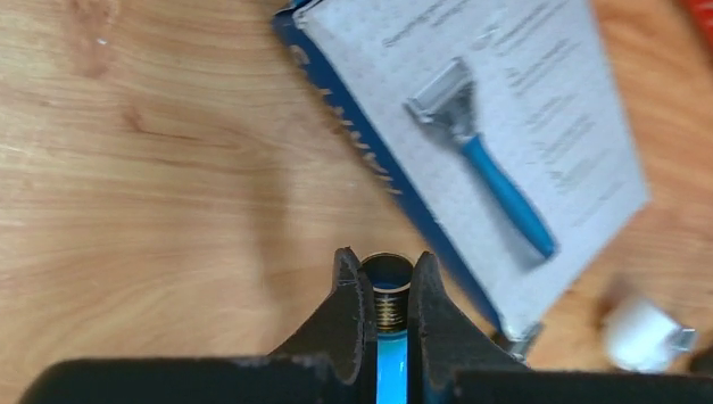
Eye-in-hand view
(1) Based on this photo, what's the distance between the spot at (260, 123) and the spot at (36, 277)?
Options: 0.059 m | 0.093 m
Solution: 0.093 m
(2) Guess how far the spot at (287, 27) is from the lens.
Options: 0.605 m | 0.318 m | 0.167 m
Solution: 0.167 m
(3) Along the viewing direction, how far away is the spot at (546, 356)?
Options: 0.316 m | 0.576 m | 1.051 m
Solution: 0.316 m
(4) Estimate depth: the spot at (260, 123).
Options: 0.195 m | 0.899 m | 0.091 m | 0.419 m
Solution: 0.195 m
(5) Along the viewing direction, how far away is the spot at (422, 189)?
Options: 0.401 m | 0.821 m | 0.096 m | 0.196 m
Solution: 0.196 m
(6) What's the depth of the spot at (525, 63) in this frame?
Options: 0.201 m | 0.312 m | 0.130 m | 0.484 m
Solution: 0.201 m
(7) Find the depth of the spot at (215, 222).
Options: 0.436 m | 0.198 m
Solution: 0.198 m
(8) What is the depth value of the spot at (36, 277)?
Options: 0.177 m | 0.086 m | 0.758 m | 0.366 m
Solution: 0.177 m
